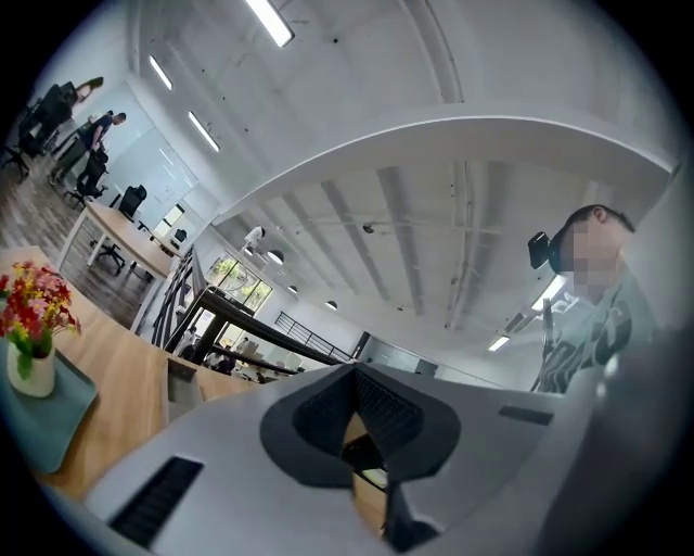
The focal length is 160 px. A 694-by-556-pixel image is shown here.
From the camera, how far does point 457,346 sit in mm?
5152

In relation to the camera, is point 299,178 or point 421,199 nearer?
point 299,178

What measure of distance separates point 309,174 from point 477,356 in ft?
23.06

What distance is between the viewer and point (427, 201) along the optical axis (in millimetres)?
2348

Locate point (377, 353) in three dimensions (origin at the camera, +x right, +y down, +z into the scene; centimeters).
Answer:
(126.9, 321.8, 697.8)

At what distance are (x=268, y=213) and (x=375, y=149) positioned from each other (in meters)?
5.38

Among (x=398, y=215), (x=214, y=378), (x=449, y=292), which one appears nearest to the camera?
(x=214, y=378)

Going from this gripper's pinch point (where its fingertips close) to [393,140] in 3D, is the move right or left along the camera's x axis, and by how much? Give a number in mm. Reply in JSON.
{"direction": "right", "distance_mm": 230}

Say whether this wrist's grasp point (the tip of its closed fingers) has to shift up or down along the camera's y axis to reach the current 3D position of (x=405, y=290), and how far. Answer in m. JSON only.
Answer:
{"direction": "down", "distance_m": 0.229}

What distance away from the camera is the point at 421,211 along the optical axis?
2.58m

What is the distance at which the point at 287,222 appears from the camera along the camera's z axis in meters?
5.15

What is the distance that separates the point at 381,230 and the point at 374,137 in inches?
115.10

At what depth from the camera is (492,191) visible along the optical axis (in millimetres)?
1513

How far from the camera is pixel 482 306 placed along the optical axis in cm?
333.7

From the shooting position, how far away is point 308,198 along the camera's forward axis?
12.786ft

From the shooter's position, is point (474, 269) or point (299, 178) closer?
point (299, 178)

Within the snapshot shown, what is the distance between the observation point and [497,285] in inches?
102.26

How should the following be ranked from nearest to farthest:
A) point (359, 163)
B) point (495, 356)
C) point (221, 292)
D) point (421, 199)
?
point (359, 163)
point (421, 199)
point (495, 356)
point (221, 292)

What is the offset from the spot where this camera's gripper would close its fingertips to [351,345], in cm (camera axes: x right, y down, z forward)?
(9.1, 278.2, 687.8)

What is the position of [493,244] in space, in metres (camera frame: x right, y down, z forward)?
(2.281, -0.587, 2.070)

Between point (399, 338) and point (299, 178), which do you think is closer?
point (299, 178)

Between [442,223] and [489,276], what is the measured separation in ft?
4.61

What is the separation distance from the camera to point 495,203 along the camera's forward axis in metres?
1.61

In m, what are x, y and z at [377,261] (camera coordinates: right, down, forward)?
(0.827, -0.607, 4.731)

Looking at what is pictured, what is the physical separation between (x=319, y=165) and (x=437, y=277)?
11.823 feet

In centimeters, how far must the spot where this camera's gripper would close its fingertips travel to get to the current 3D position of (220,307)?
84.8

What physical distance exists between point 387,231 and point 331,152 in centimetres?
266.2
